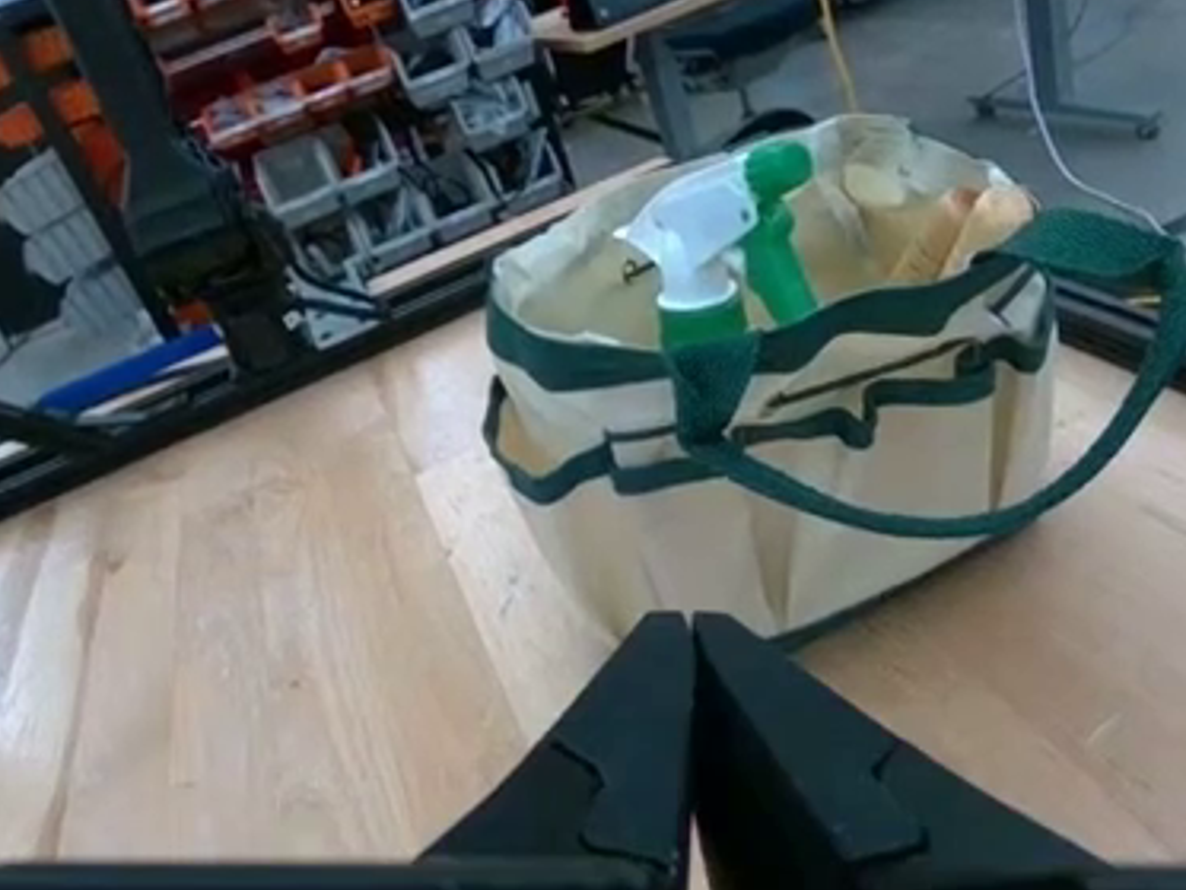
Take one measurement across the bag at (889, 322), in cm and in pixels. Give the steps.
Real size: about 18.3 cm
Opposite edges: (523, 506), (1103, 216)
Size in the image = sqrt((1103 - 523)^2 + (506 - 216)^2) = 648 px
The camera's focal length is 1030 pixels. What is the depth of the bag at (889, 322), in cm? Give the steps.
Distance = focal length * real size / size in the image = 1030 * 18.3 / 648 = 29.1 cm
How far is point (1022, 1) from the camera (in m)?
2.828
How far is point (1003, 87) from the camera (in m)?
3.348
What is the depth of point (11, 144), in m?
2.516
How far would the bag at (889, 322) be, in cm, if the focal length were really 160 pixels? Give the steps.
Distance = focal length * real size / size in the image = 160 * 18.3 / 648 = 4.5 cm
